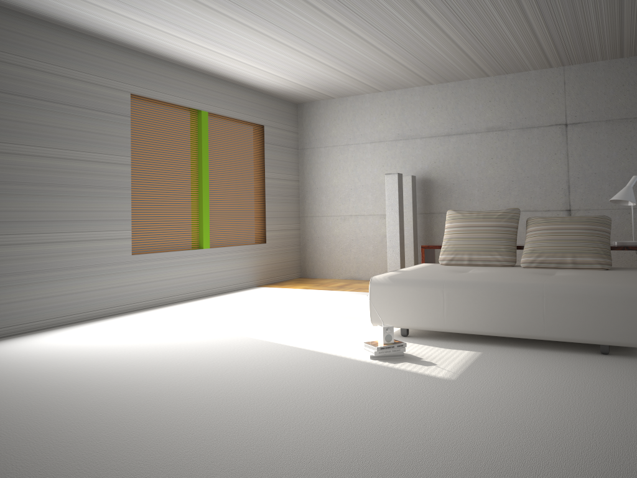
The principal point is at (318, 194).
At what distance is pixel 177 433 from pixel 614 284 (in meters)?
3.22

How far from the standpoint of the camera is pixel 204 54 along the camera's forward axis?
692 cm

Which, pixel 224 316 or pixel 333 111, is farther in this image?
pixel 333 111

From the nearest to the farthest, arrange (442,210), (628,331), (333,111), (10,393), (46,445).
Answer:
(46,445)
(10,393)
(628,331)
(442,210)
(333,111)

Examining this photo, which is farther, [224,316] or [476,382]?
[224,316]

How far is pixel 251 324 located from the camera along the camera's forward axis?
553cm

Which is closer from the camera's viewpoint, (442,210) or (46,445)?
(46,445)

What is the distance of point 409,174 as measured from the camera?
29.3ft

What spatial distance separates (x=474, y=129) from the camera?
8.44 meters

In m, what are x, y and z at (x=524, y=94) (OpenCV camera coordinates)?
(3.03, -1.47, 8.10)

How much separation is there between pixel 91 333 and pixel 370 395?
3173 mm

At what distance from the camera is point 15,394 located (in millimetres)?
3415

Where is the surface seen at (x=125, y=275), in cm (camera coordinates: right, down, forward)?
(-225, 94, 642)

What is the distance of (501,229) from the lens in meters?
5.73

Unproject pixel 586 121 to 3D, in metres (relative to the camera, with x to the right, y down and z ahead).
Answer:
(3.75, -1.02, 7.68)

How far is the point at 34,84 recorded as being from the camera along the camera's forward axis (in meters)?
5.51

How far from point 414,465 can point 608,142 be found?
6603mm

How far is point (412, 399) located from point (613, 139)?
591cm

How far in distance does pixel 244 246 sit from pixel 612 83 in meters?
5.73

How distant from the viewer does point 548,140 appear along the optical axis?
26.0 feet

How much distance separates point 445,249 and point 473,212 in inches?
20.9

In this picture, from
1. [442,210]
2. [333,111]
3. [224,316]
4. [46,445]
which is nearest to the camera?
[46,445]

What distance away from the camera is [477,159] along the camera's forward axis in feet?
27.6
